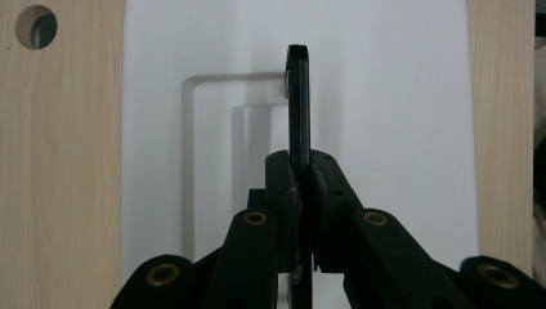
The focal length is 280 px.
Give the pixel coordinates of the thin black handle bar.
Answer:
[298, 102]

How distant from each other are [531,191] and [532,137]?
52mm

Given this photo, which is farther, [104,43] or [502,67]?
[104,43]

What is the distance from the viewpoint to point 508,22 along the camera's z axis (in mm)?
270

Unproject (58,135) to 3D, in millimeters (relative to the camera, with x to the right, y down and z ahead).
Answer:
(-233, -21, 301)

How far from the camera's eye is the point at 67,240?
11.71 inches

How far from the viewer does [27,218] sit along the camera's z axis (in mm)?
302

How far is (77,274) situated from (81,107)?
17.9cm

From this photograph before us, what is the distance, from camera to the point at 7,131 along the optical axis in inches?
12.03

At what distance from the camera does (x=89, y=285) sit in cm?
29.4

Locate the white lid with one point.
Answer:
(386, 129)

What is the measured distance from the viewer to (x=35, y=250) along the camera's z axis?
0.30 m

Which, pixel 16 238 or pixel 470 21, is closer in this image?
pixel 470 21

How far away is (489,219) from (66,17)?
0.48 meters

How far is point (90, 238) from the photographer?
0.29 metres

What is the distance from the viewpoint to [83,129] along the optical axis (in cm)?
29.9

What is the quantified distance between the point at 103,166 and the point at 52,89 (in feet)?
0.34

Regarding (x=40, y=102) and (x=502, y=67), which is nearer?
(x=502, y=67)

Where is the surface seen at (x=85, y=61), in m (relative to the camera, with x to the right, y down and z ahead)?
(-0.203, -0.101, 0.300)
